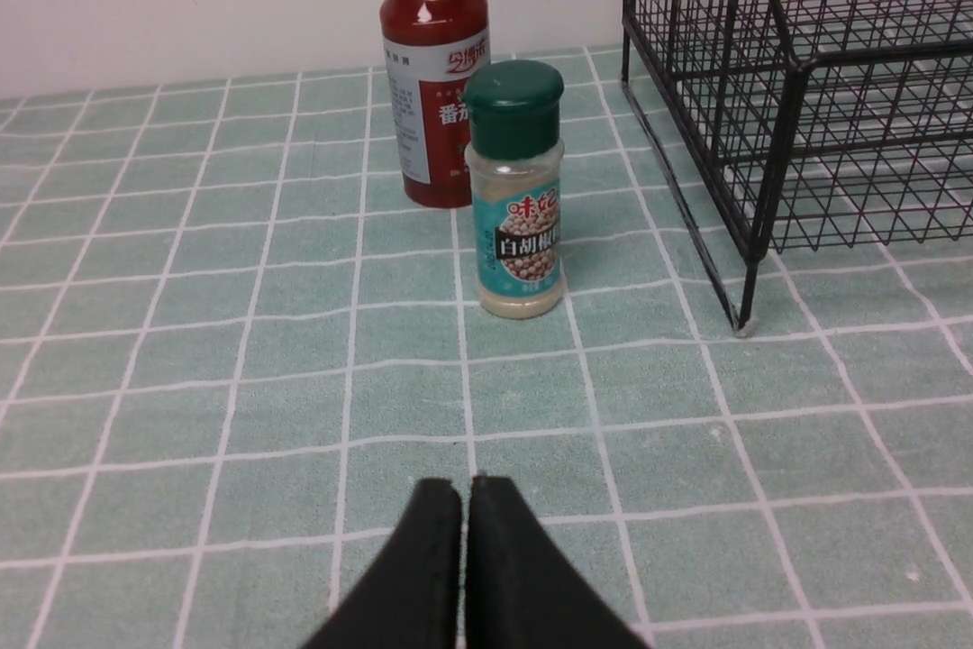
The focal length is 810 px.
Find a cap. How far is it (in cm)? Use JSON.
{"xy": [512, 93], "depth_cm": 29.4}
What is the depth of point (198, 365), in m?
0.348
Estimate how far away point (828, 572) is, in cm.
25.6
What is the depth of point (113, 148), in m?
0.499
